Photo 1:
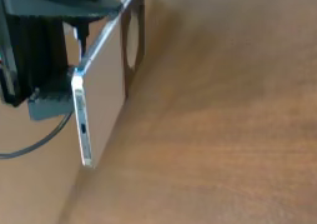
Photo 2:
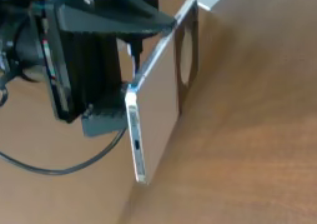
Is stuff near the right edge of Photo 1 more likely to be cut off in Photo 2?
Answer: yes
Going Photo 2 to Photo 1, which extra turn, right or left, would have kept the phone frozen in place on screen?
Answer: left
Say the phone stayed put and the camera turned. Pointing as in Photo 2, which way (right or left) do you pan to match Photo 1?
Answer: right
